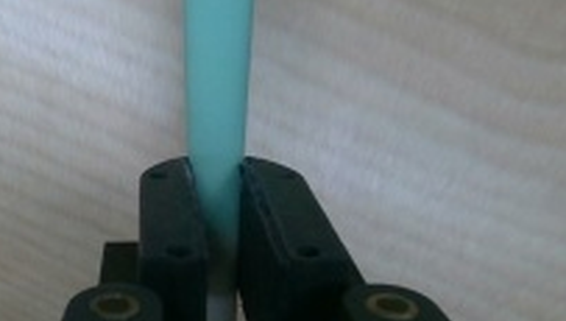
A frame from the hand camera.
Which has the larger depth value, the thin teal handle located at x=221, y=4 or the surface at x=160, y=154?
The surface at x=160, y=154

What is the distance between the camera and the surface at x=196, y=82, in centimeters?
8.8 cm

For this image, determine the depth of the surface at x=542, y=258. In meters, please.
0.147 m

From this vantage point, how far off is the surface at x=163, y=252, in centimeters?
7.5 cm

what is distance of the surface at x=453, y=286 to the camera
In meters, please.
0.143 m

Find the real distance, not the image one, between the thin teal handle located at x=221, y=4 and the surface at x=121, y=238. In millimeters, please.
68 mm

